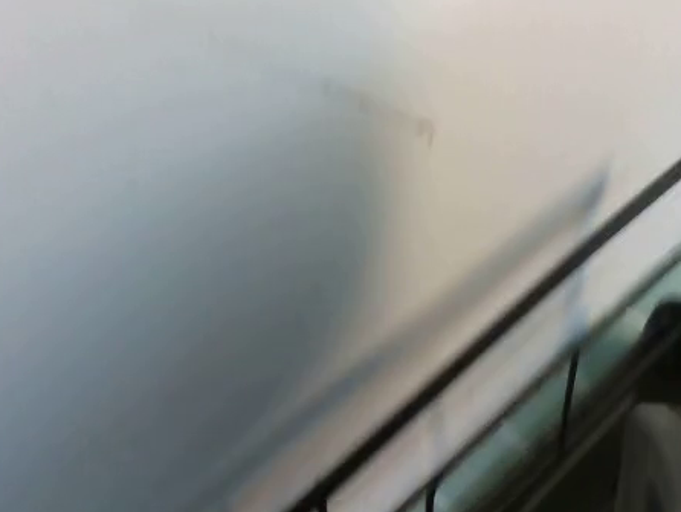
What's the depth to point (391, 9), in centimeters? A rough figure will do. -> 22
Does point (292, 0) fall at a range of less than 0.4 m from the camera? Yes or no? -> yes
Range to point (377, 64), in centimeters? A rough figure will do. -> 22
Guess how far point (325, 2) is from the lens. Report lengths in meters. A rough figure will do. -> 0.20
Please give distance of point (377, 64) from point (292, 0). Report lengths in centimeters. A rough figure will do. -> 4
